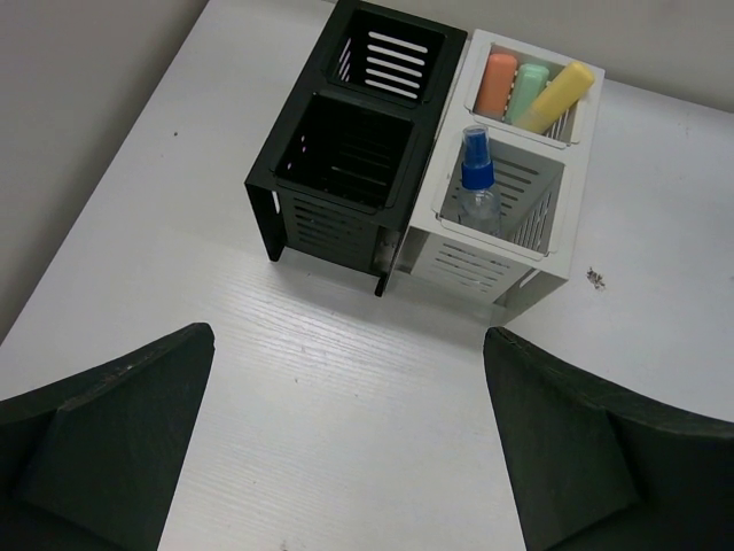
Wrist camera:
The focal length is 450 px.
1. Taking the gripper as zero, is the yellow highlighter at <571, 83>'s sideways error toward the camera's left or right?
right
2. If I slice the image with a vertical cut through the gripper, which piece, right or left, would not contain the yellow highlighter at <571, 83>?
left
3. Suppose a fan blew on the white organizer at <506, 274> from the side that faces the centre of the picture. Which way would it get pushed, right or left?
right
